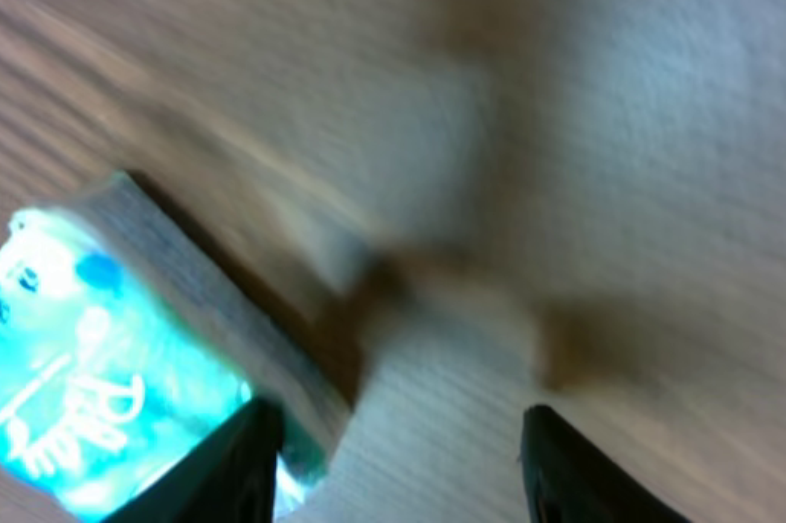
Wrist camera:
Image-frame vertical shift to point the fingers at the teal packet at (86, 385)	up
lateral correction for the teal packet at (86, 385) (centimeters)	left by 6.0
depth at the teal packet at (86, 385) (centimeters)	9.0
